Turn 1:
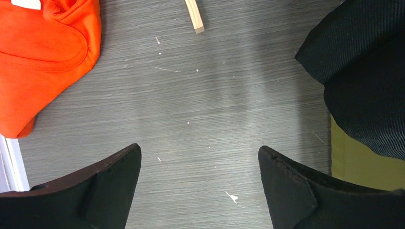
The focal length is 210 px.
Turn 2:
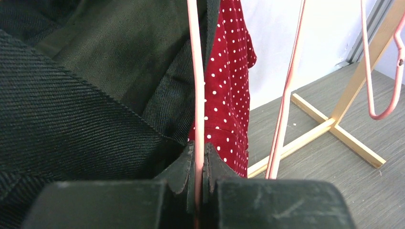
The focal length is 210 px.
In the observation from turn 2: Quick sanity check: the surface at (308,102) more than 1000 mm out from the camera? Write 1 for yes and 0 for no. 0
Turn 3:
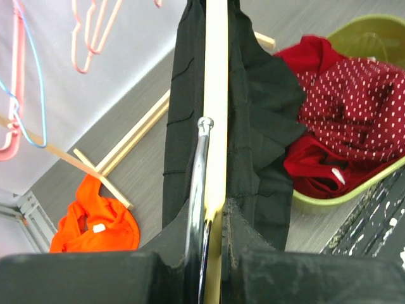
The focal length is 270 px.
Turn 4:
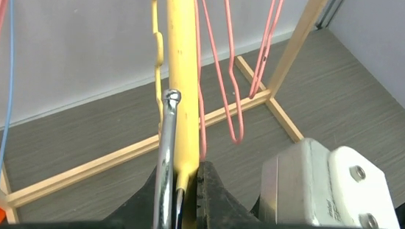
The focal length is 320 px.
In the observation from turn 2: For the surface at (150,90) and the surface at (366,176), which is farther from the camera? The surface at (366,176), by depth.
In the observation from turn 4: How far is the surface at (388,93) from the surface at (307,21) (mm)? They're about 431 mm apart.
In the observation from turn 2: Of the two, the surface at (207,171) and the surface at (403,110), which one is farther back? The surface at (403,110) is the farther one.
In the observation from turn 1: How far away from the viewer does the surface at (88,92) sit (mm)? The surface at (88,92) sits about 298 mm away.
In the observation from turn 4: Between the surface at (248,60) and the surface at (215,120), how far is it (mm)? My estimate is 227 mm.
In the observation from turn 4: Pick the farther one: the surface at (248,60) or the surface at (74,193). It would be the surface at (248,60).
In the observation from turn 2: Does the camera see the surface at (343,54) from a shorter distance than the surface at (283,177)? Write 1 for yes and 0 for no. 0
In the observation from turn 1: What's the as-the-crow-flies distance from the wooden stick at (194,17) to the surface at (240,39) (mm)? About 66 mm apart.
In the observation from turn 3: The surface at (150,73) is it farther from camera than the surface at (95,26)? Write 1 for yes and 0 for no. 1
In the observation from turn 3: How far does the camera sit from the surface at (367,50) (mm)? Estimated at 584 mm.
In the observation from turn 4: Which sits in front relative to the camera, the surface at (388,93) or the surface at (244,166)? the surface at (244,166)
